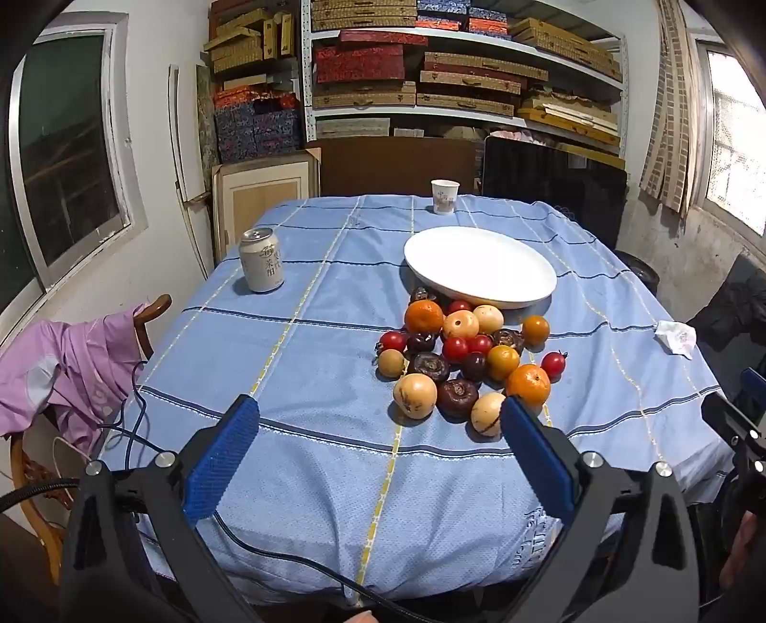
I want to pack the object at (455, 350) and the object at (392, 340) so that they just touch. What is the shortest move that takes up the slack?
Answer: 4.0 centimeters
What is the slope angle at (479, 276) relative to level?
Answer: 3 deg
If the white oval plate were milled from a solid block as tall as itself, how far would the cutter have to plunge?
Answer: 3.0 centimeters
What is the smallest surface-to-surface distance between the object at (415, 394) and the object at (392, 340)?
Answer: 5.8 centimeters
